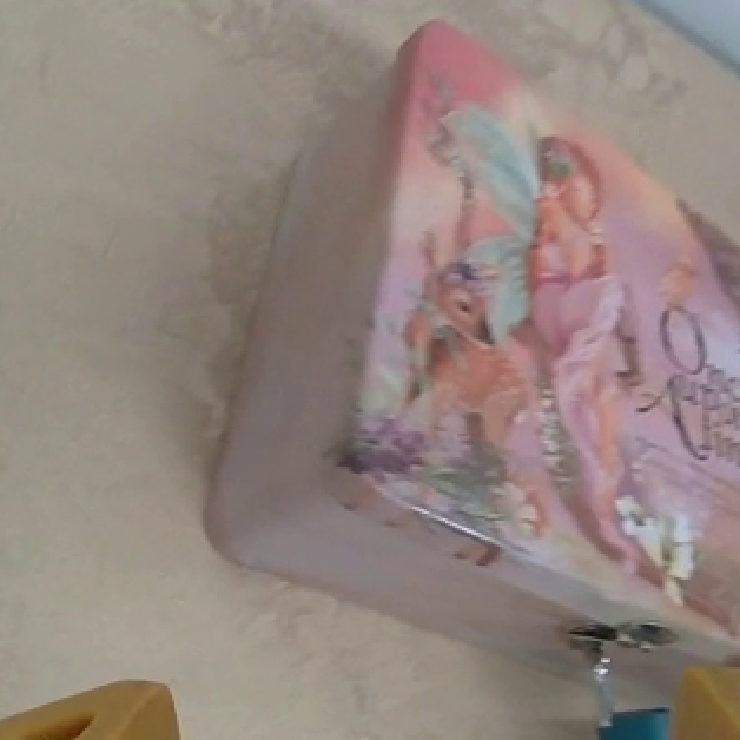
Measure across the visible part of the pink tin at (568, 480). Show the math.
Real span: about 18.9 cm
Opposite edges: (522, 654), (651, 179)
Span in pixels = sqrt((651 - 522)^2 + (654 - 179)^2) = 492 px
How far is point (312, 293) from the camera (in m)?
0.282
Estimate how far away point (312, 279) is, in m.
0.288
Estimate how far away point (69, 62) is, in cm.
31.6
